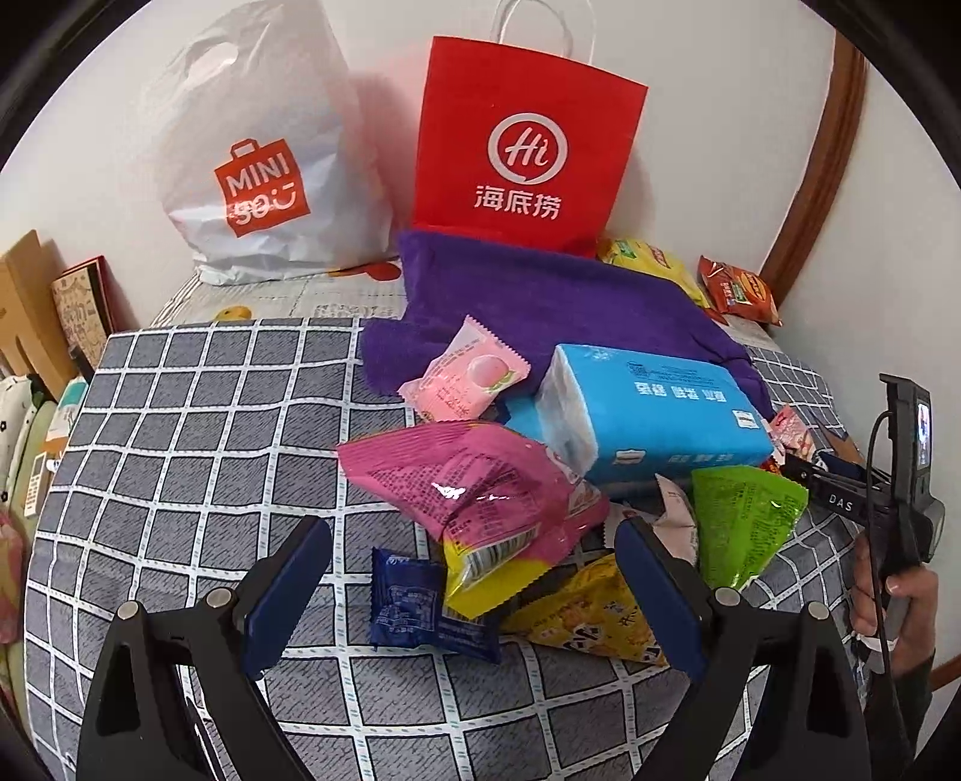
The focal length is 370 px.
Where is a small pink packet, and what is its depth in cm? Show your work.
Location: (469, 378)
Edges: (439, 356), (490, 404)
Size in the image = √((490 - 439)² + (404 - 356)²) = 70 px
True size ≈ 4.2 cm
Depth = focal length · true size / size in the image = 370 · 4.2 / 70 = 22.2 cm
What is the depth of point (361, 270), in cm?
37.3
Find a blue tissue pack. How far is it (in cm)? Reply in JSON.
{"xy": [649, 409], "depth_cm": 19.2}
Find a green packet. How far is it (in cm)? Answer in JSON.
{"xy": [745, 516], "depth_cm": 14.1}
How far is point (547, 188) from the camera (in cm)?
34.4
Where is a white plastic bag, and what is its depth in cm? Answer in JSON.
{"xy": [259, 168], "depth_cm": 24.6}
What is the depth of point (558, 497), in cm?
15.2
